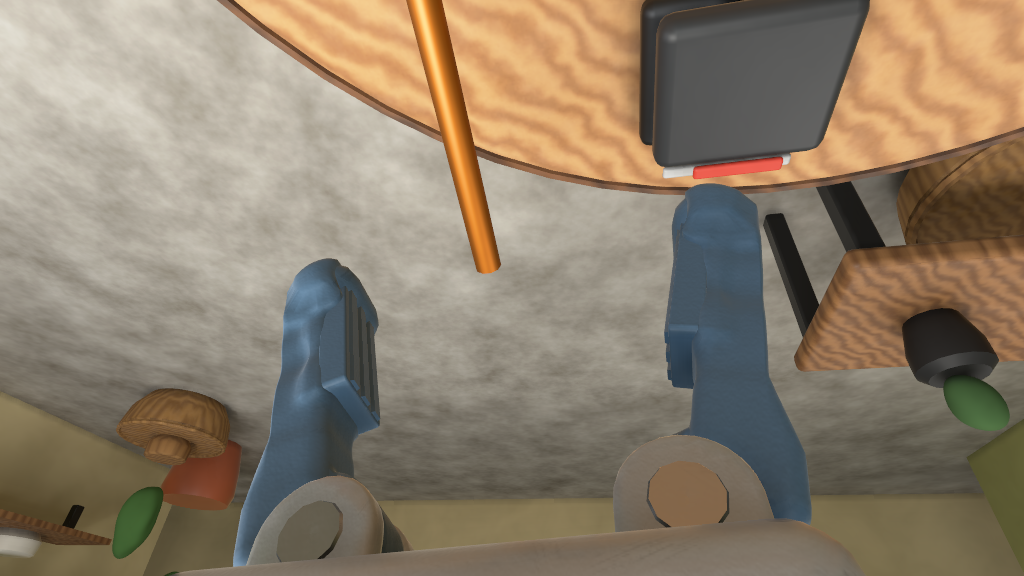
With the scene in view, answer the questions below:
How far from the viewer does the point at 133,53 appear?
1403 mm

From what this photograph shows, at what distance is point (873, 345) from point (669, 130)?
121.1cm

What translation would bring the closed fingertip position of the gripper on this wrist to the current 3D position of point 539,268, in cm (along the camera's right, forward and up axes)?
(11.1, 195.2, 7.2)

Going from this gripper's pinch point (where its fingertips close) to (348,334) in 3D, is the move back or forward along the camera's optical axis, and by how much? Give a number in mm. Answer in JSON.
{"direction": "back", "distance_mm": 18}

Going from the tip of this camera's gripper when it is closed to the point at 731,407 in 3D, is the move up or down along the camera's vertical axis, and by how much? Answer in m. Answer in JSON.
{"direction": "down", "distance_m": 0.023}

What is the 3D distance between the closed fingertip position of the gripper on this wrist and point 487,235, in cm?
28.5

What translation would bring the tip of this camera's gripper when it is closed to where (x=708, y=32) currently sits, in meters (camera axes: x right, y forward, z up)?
(0.166, 0.313, 0.210)

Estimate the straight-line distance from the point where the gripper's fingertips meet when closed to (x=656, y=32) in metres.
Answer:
0.445

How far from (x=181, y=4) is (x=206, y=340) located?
1.825 metres

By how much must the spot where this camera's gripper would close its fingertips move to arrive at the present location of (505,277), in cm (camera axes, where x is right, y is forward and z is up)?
(-2.7, 200.7, 3.7)

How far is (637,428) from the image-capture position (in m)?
3.345

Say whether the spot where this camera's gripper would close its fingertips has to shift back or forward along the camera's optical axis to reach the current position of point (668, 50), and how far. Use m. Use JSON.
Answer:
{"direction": "forward", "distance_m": 0.327}

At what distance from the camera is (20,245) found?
208.2 cm

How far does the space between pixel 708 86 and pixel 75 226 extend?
2.394m

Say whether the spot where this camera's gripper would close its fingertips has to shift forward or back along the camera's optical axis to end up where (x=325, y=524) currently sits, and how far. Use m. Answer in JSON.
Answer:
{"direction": "back", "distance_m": 0.053}

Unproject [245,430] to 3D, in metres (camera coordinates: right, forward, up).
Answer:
(-1.889, 3.640, -1.010)

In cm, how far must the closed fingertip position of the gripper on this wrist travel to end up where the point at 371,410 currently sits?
4.7

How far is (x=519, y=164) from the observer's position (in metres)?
0.648

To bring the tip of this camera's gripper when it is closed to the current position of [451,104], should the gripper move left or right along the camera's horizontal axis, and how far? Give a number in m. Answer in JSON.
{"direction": "left", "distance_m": 0.040}

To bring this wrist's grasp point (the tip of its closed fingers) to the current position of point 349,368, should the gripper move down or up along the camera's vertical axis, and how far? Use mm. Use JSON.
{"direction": "down", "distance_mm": 22}
